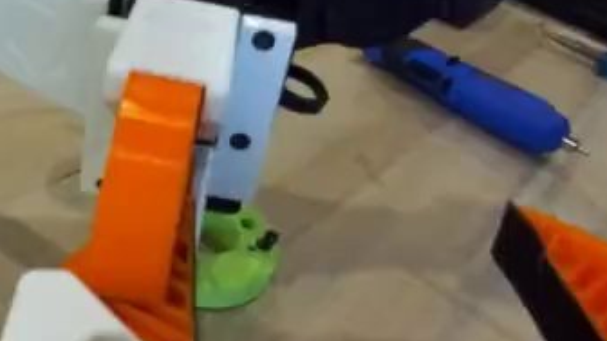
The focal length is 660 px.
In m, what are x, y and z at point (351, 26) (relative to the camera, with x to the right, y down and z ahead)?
(0.019, -0.061, 0.287)

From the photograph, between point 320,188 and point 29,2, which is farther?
point 320,188

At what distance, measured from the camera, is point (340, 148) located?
0.52 meters

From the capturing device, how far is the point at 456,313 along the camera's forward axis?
0.41 metres

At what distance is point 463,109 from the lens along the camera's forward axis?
60.5 centimetres

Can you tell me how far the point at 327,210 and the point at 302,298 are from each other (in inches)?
3.49

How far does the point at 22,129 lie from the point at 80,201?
0.271 ft

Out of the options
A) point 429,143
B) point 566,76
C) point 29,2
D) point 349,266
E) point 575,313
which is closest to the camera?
point 575,313

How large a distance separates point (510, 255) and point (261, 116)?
0.10m

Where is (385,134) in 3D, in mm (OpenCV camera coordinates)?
(65, -29, 561)

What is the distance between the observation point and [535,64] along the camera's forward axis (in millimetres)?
777

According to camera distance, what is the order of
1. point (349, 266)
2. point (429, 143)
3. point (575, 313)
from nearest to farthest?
1. point (575, 313)
2. point (349, 266)
3. point (429, 143)

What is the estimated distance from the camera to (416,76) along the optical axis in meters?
0.63

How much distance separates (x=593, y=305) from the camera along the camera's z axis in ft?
0.47

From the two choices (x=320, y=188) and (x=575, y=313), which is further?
(x=320, y=188)

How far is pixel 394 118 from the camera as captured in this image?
0.58 meters

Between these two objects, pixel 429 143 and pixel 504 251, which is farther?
pixel 429 143

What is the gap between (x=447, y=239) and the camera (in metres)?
0.47

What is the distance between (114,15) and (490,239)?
337 millimetres

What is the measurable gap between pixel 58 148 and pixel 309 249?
0.18 metres

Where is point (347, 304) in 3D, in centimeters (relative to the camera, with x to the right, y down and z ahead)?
(2.5, 7.7, 38.7)

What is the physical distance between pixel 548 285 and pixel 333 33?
6.36 inches

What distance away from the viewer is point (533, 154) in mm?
598
